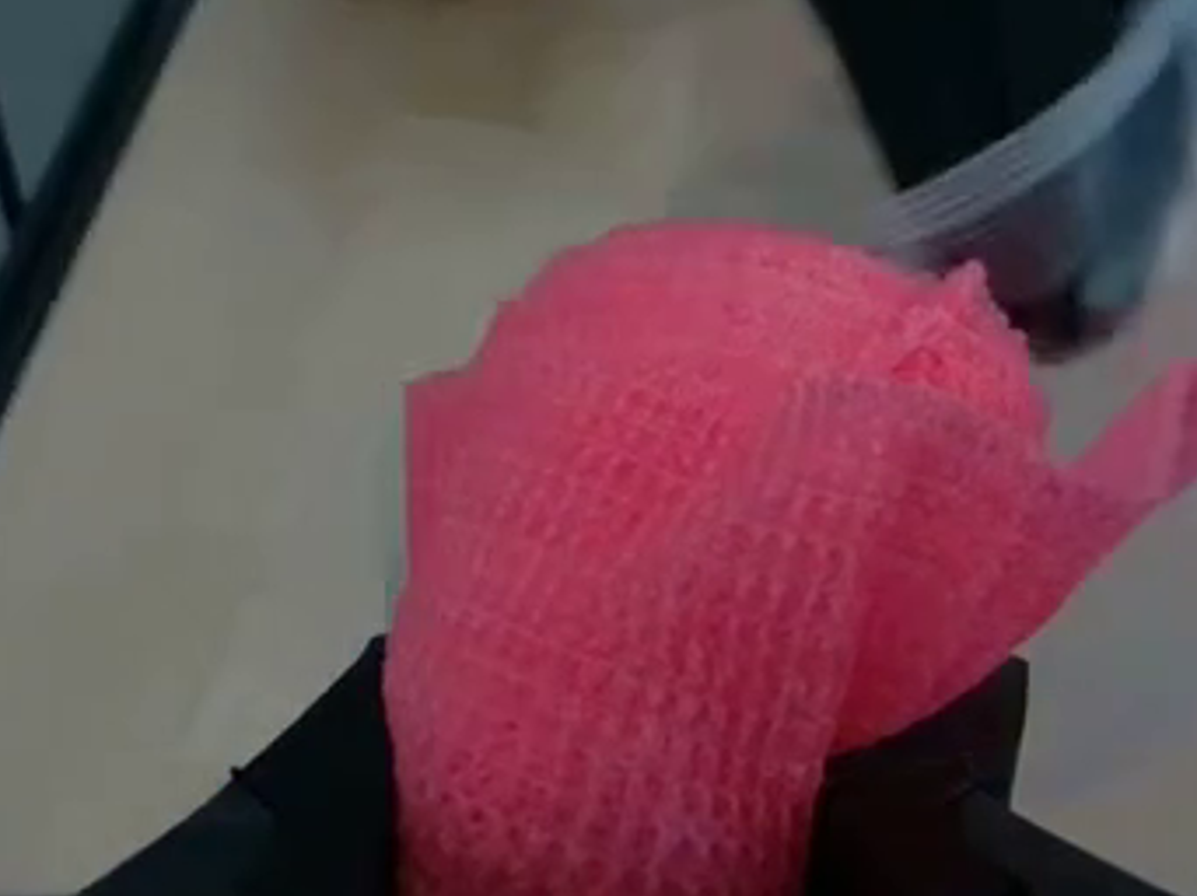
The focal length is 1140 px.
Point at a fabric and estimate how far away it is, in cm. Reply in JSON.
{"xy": [757, 530], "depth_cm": 7.4}
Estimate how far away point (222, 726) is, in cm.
25.9
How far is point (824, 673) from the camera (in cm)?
7.4
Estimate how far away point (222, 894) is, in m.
0.060
